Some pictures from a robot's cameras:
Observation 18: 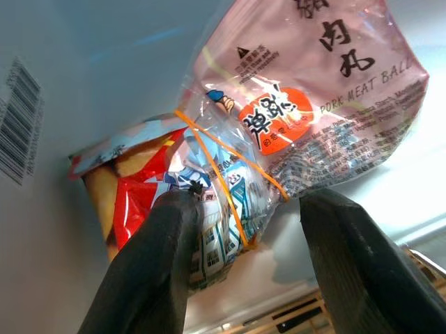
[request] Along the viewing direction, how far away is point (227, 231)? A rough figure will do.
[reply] about 10 cm
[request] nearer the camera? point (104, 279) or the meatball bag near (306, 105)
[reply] point (104, 279)
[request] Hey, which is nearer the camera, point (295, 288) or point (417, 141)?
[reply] point (295, 288)
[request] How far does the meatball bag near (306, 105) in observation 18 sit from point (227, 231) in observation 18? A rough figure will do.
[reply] about 5 cm
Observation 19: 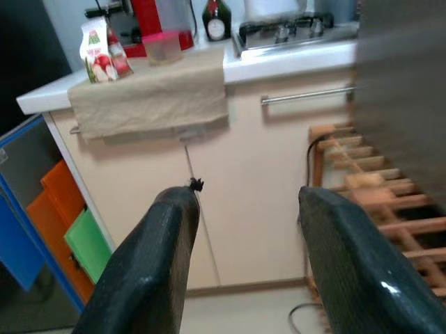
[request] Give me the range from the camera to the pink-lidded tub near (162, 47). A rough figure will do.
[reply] about 68 cm
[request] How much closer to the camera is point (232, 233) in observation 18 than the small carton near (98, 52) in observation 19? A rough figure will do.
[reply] 49 cm
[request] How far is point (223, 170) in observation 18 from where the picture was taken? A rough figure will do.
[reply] about 10 cm
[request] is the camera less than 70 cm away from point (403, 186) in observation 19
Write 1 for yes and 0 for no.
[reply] 1
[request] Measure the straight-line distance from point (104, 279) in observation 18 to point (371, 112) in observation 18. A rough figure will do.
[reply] about 9 cm
